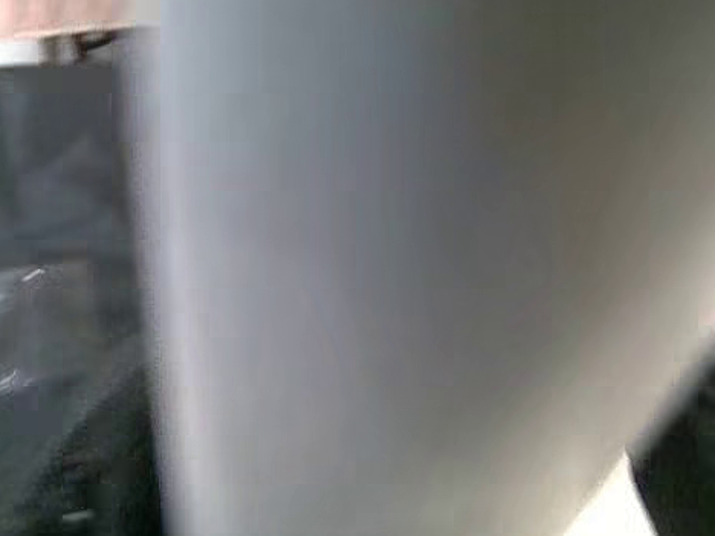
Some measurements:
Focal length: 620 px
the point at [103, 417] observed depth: 0.06 m
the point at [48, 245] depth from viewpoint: 0.32 m
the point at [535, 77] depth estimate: 0.04 m
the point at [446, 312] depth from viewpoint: 0.05 m
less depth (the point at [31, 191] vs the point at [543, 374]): the point at [543, 374]
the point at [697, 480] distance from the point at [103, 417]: 0.06 m
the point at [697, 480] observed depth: 0.07 m
